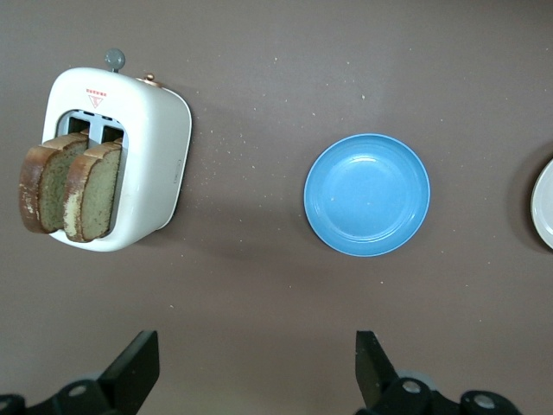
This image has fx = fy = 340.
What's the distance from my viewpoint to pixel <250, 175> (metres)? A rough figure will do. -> Approximately 0.55 m.
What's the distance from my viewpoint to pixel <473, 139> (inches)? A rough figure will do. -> Somewhere near 21 in.
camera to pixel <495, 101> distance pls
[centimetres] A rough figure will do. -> The camera is 51 cm from pixel <495, 101>.
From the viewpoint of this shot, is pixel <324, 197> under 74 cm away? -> Yes
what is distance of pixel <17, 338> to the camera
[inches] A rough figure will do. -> Its depth is about 25 in.
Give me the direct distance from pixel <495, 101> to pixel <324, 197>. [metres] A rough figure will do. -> That's roughly 0.30 m.
